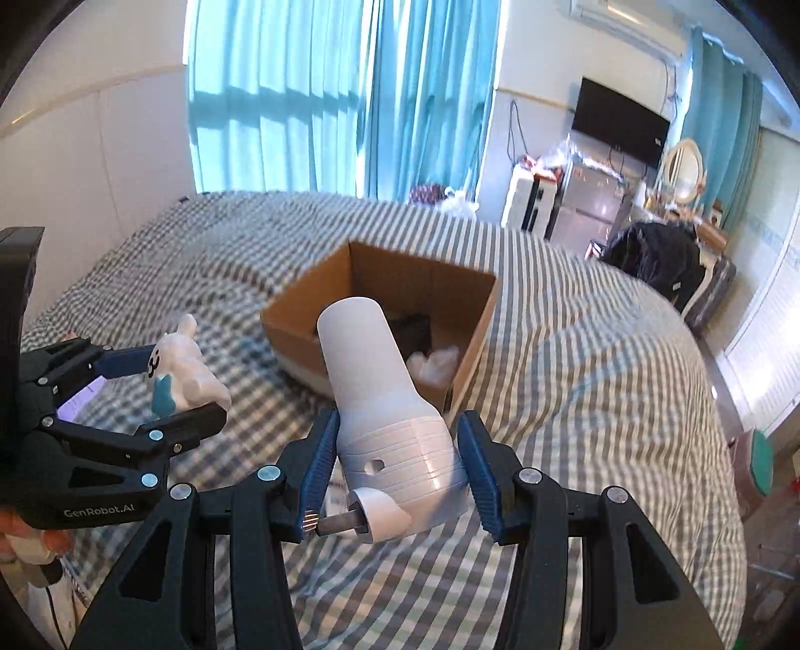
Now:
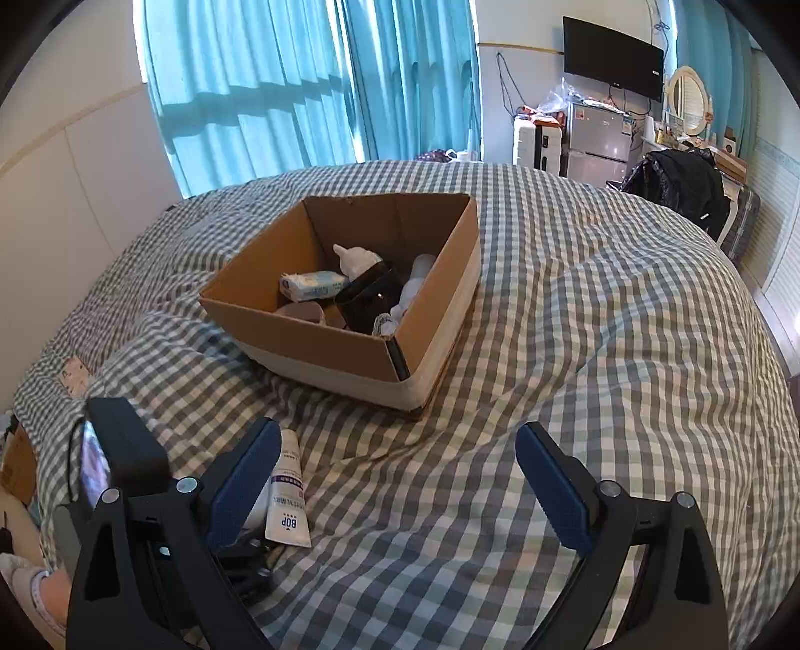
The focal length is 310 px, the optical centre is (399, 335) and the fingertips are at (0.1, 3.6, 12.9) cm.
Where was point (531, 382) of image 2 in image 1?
[521, 421]
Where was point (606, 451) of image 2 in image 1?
[572, 471]
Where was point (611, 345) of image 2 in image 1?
[579, 399]
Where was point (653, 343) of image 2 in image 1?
[611, 401]
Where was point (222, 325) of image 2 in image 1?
[274, 345]
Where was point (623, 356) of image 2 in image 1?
[587, 408]
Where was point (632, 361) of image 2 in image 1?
[593, 412]
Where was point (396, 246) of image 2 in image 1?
[423, 297]
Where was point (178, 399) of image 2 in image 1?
[229, 407]
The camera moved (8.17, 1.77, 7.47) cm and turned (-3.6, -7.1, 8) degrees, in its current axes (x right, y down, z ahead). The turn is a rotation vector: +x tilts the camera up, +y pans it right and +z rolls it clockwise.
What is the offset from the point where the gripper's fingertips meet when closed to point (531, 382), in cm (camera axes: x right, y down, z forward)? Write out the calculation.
In image 1: (521, 421)
Lens distortion: too large to triangulate
Estimated depth ≈ 23.7 cm
Right of the camera ≈ 10.9 cm
Down from the camera ≈ 3.9 cm
From the fingertips = (right, down, depth) - fingertips = (10.9, 3.9, 23.7) - (0.1, 3.6, 12.9) = (10.8, 0.3, 10.8) cm
Is that point where the fingertips would close? no
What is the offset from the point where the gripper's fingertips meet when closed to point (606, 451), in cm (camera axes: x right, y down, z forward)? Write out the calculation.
In image 1: (572, 471)
Lens distortion: too large to triangulate
Estimated depth ≈ 14.7 cm
Right of the camera ≈ 12.6 cm
Down from the camera ≈ 7.0 cm
From the fingertips = (right, down, depth) - fingertips = (12.6, 7.0, 14.7) - (0.1, 3.6, 12.9) = (12.5, 3.4, 1.8) cm
Is that point where the fingertips would close? no
